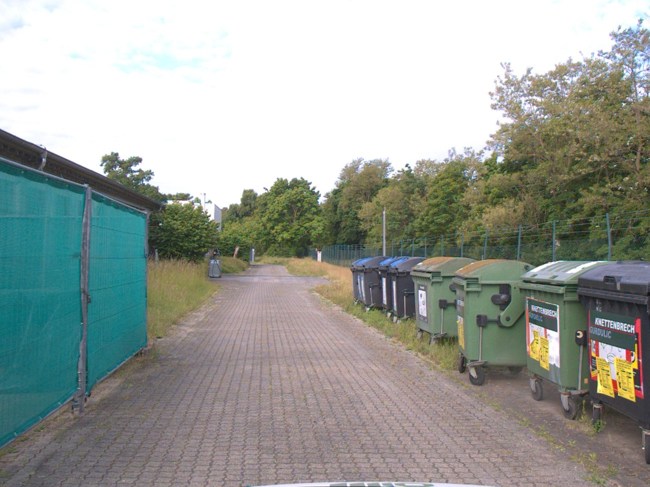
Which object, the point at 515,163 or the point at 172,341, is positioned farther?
the point at 515,163

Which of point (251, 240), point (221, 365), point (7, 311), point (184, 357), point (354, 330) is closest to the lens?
point (7, 311)

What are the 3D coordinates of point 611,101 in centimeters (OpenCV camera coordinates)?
(1643, -780, 3709)

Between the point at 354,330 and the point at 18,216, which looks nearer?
the point at 18,216

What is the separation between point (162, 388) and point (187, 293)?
13.3 m

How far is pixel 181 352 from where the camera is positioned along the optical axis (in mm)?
9987

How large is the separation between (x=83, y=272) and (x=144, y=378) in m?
2.13

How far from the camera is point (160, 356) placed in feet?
31.2

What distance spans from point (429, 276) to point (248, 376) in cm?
365

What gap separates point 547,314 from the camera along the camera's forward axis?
659 centimetres

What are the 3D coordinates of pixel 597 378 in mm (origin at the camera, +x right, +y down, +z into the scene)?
(2423, 1143, 5761)

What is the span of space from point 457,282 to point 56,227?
5214 mm

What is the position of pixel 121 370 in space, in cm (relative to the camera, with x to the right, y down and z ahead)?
(-242, 144, 789)

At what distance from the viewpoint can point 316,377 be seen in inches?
307

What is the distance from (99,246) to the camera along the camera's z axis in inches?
257

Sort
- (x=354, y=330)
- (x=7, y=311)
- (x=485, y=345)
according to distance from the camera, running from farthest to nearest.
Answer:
1. (x=354, y=330)
2. (x=485, y=345)
3. (x=7, y=311)

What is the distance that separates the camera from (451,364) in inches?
351

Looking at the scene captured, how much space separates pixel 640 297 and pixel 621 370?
695 mm

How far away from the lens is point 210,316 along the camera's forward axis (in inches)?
641

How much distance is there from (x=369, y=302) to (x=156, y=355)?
7950 mm

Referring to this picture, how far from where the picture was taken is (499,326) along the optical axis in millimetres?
7671

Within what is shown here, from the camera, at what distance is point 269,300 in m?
23.7
